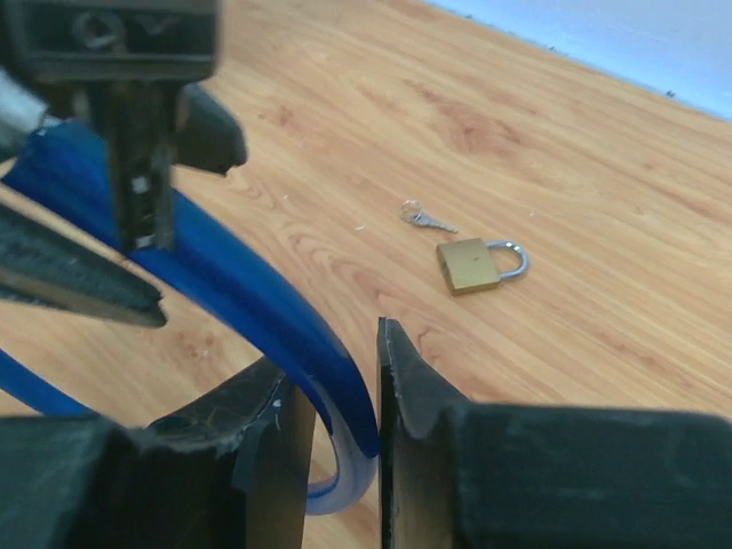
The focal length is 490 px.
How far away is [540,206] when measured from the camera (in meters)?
0.364

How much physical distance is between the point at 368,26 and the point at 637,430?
55.6 cm

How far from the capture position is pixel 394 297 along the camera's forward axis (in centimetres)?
31.8

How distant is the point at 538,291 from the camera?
0.320 meters

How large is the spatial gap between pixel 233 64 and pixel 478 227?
0.979 ft

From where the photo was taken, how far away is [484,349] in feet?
0.969

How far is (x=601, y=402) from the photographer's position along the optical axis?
0.276m

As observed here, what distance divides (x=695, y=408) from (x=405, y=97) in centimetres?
32.5

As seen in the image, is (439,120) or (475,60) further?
(475,60)

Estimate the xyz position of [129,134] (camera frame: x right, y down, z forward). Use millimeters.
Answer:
(-29, -17, 59)

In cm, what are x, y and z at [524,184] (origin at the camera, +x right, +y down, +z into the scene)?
(12.1, -6.9, 37.7)

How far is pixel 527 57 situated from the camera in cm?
47.8

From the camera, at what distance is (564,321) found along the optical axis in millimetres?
306

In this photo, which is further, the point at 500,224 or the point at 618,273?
the point at 500,224

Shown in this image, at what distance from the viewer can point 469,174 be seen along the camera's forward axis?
384mm

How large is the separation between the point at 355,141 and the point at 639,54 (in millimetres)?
295

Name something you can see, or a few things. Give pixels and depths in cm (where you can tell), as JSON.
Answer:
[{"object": "blue sheathed cable", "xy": [224, 280]}, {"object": "small brass padlock", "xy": [469, 262], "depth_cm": 32.0}, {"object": "tiny loose key", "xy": [423, 217], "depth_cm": 35.5}]

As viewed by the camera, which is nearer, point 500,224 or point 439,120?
point 500,224
